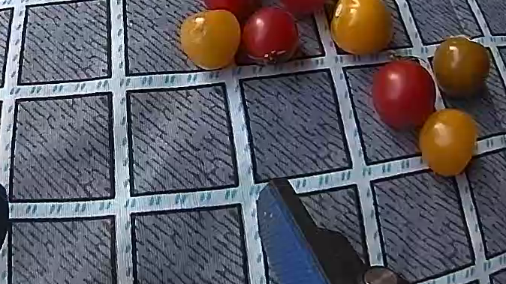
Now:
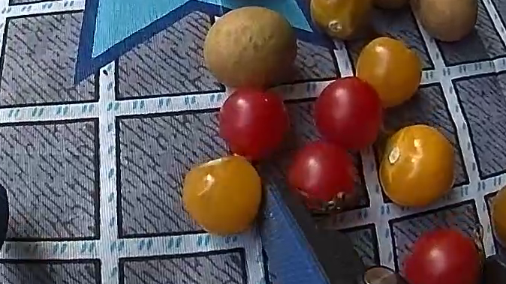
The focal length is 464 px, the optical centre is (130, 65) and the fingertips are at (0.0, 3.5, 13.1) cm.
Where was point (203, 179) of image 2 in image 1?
[194, 22]
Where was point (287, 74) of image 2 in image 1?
out of view
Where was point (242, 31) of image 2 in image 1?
out of view
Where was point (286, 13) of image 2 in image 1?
out of view
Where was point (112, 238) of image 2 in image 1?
[121, 76]
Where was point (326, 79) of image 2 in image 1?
out of view
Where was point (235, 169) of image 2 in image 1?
[217, 19]
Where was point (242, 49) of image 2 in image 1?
out of view
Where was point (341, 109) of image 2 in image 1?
out of view
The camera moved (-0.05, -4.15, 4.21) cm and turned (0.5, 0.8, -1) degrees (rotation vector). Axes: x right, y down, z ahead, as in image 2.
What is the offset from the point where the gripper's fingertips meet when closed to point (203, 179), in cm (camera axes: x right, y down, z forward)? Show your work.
Same point in image 1: (194, 22)
Lens distortion: small
Corrected for the turn = (194, 22) rotated by (-0.5, -0.8, 1) degrees = (188, 27)
Disparity in y = 27 - 179 = -152 px
Pixels from centre = 27 - 65 = -38 px
Depth = (focal length * move down - pixels from centre * move ahead) / disparity = (464 * (-4.15) - (-38) * 4.21) / (-152) = (-1925.6 - (-159.98)) / (-152) = -1765.62 / (-152) = 11.6 cm
Right of the camera = (x - centre x) * depth / focal length = (203 - 130) * 11.6 / 464 = 1.8 cm
Down from the camera = (y - centre y) * depth / focal length = (179 - 65) * 11.6 / 464 = 2.8 cm
From the fingertips = (right, down, depth) - fingertips = (1.8, 2.8, 11.6) - (0.0, 3.5, 13.1) = (1.8, -0.7, -1.5) cm
Would the fingertips close on that exact spot? yes
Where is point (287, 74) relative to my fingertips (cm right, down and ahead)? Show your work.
Same point in image 1: out of view, so can't triangulate
Estimated depth ~ 12.9 cm
Right of the camera = (x - centre x) * depth / focal length = (287 - 130) * 12.9 / 464 = 4.4 cm
Down from the camera = (y - centre y) * depth / focal length = (74 - 65) * 12.9 / 464 = 0.3 cm
From the fingertips = (right, down, depth) - fingertips = (4.4, 0.3, 12.9) - (0.0, 3.5, 13.1) = (4.4, -3.2, -0.2) cm
Would the fingertips close on that exact spot? no
